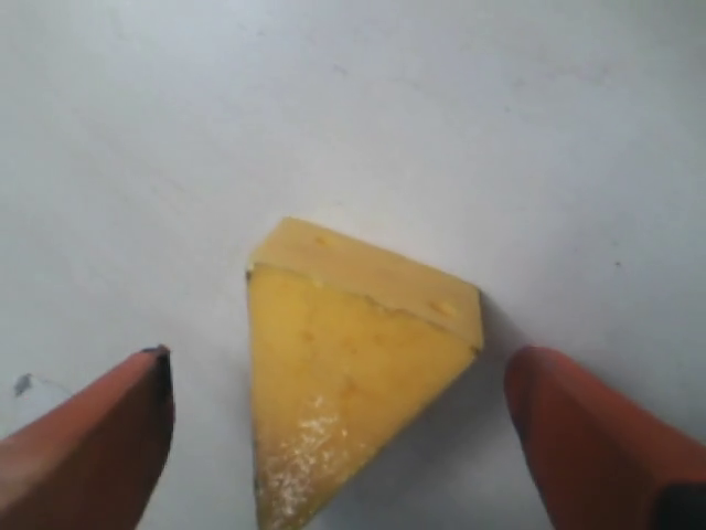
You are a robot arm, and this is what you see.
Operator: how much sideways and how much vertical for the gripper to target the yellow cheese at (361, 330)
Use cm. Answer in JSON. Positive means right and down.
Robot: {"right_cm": 0.2, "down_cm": -1.9}
